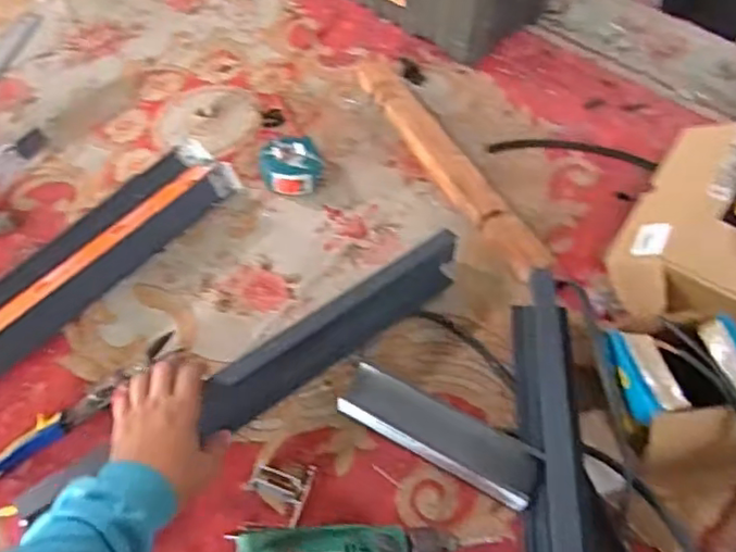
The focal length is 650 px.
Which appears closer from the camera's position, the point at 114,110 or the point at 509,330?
the point at 509,330

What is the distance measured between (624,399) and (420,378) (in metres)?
0.20

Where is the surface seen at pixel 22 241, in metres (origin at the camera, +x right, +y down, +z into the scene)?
(-0.437, -0.044, 0.774)

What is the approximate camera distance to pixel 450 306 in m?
0.80

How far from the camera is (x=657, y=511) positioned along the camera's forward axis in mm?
638

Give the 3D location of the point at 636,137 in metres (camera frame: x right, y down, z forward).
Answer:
(0.369, -0.197, 0.936)

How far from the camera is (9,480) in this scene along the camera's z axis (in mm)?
608

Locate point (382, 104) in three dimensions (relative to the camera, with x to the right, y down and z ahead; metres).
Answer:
(0.017, -0.250, 0.931)

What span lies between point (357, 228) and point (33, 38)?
653 mm

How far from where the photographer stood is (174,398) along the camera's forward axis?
535 millimetres

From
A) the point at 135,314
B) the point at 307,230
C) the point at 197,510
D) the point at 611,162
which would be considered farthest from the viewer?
the point at 611,162

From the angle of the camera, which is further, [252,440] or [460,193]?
[460,193]

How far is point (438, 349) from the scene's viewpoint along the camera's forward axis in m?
0.74

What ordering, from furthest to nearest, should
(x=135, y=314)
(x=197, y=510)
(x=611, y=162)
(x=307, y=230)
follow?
(x=611, y=162), (x=307, y=230), (x=135, y=314), (x=197, y=510)

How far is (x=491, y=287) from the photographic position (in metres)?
0.79

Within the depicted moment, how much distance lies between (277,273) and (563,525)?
39.6 cm

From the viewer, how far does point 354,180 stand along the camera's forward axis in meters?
0.88

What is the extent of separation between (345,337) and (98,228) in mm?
330

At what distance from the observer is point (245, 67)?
0.98 m

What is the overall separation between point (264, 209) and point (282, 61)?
310 millimetres

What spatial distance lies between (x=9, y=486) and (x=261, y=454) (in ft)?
0.80

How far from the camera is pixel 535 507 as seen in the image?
63.9 cm

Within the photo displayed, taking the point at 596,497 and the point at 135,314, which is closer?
the point at 596,497
